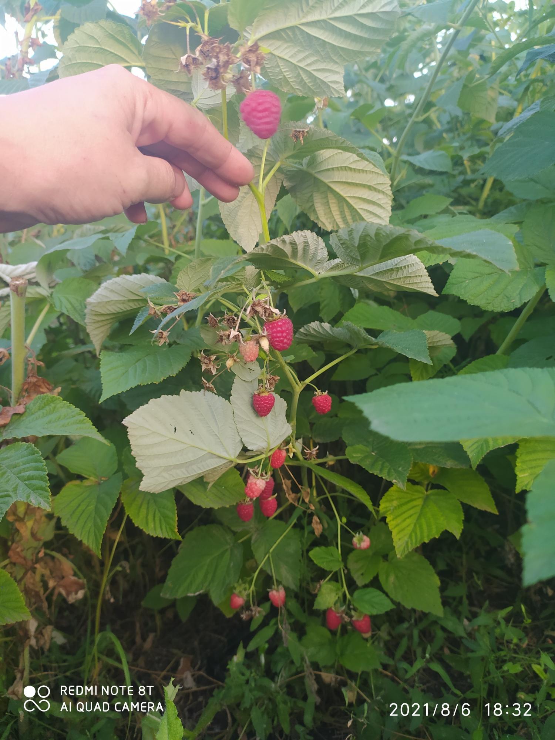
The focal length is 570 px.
The camera is separated from the red raspberry at 261,112 by 31.1 cm.
The camera is separated from point 96,39 by 34.3 cm.
The camera is separated from the green stem at 104,583 by 42.9 cm.
The camera is separated from point 217,81 by 30.0 cm.
The camera is separated from point 329,180 by 35.6 cm.
The camera is separated from point 33,161 by 30.7 cm.
